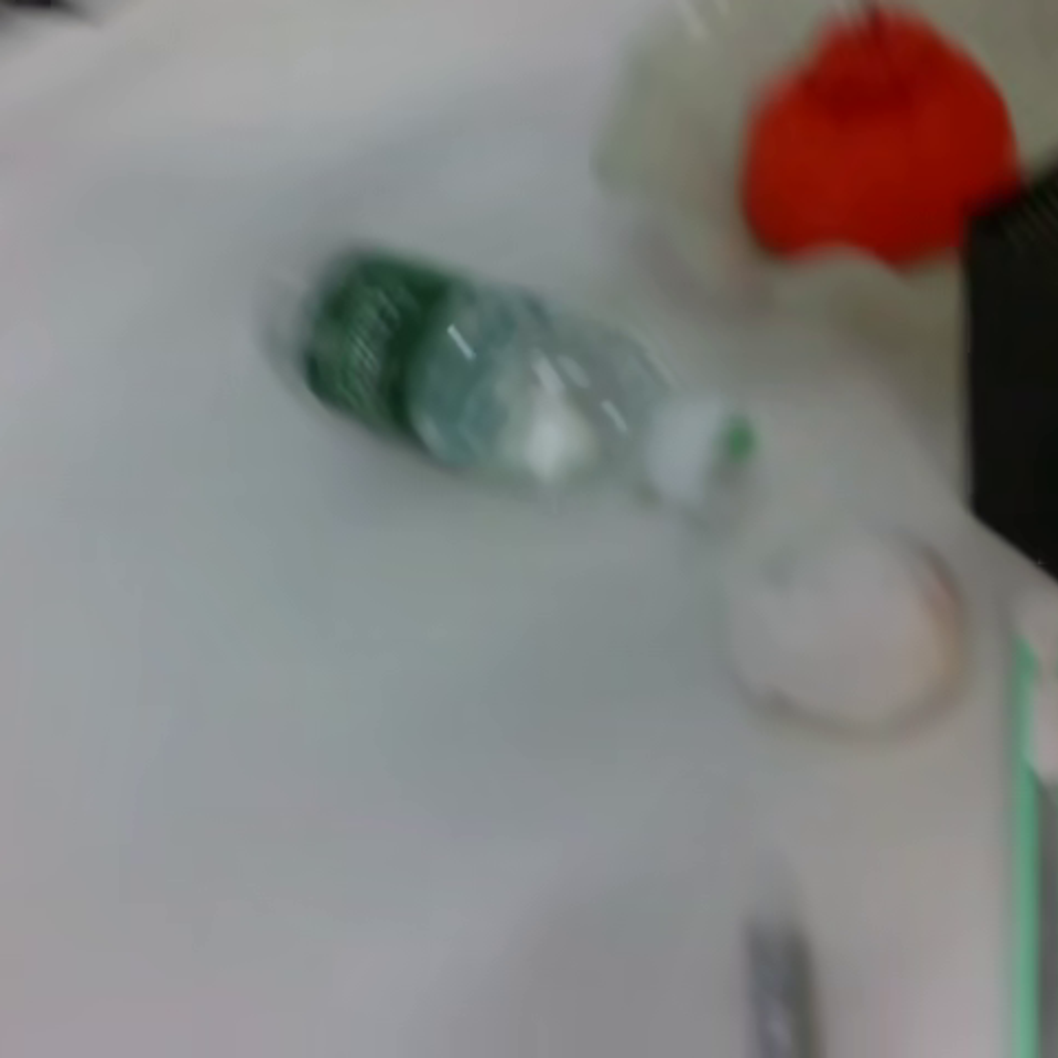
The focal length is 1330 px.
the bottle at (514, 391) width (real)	57 mm
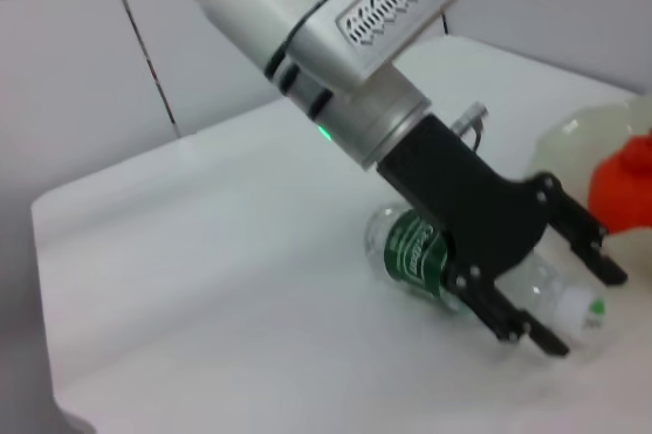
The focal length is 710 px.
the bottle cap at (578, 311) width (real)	29 mm
